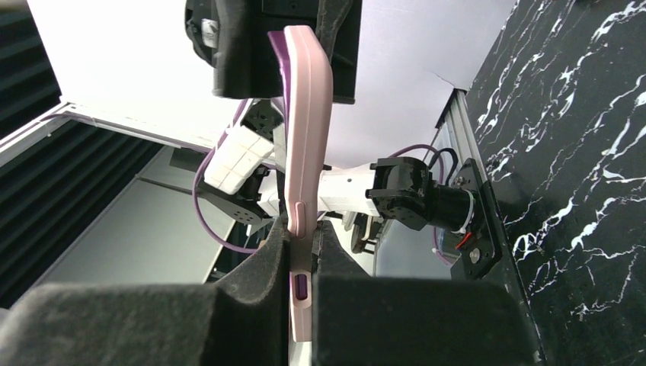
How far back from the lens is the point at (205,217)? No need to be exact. About 3.17 meters.
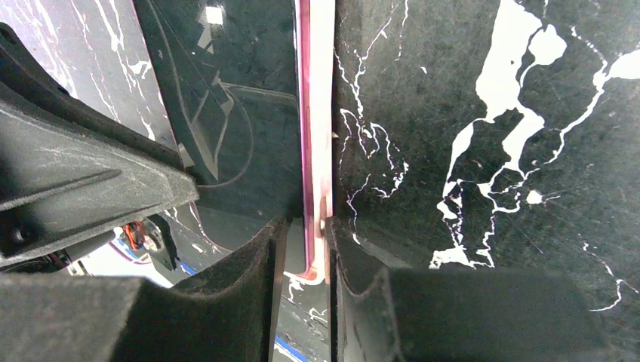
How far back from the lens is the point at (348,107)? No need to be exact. About 0.12 meters.
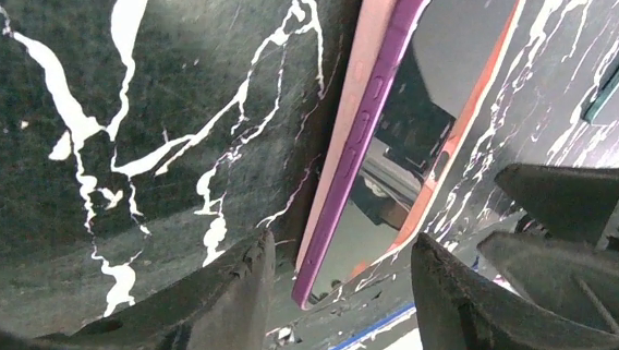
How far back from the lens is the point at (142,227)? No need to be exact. About 0.15 meters.
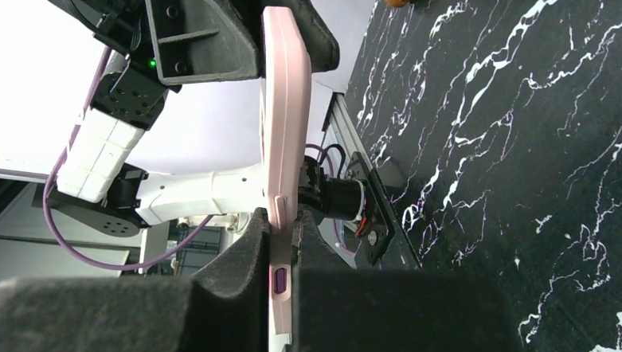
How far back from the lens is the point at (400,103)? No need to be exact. About 0.46 meters.
